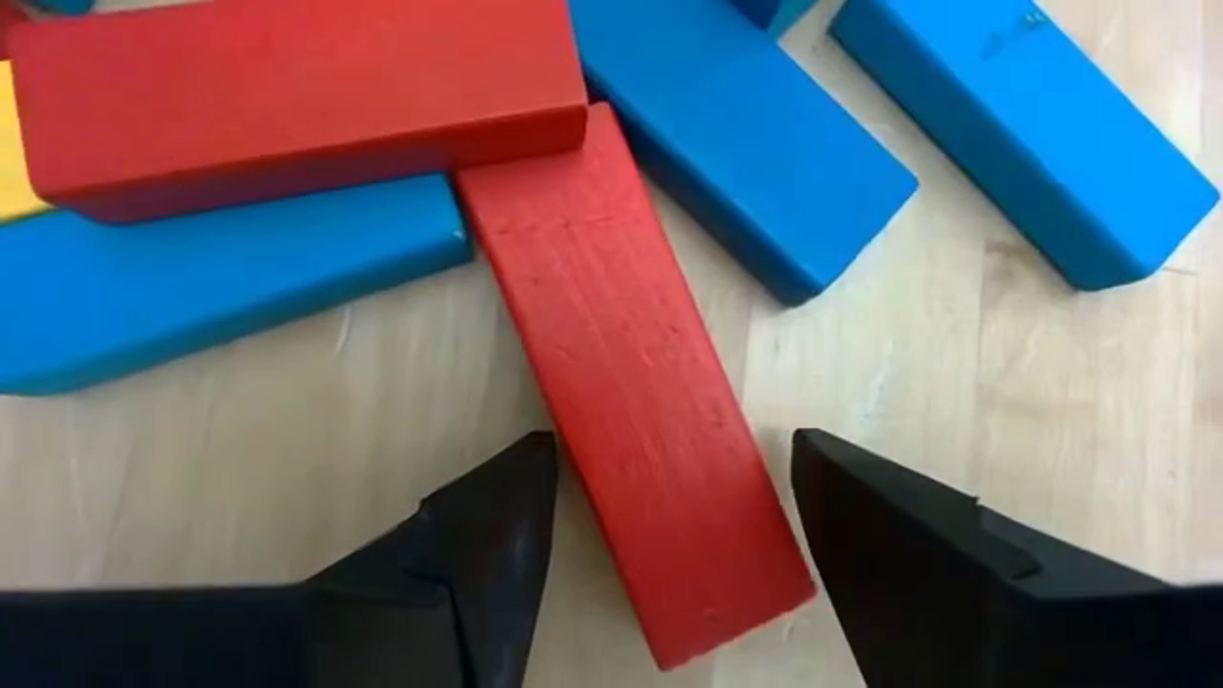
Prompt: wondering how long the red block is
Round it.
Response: I'd say 3 inches.

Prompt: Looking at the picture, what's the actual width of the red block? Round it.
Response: My estimate is 1 inch.

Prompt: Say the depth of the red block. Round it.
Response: Roughly 4 inches.

